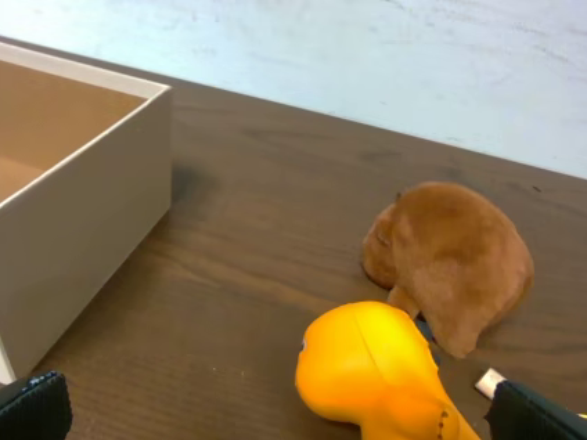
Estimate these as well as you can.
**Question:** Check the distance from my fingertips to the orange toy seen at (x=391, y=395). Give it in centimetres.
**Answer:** Roughly 11.2 centimetres.

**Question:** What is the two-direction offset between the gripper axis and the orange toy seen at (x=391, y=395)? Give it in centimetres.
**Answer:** 4.9 centimetres right, 6.6 centimetres down.

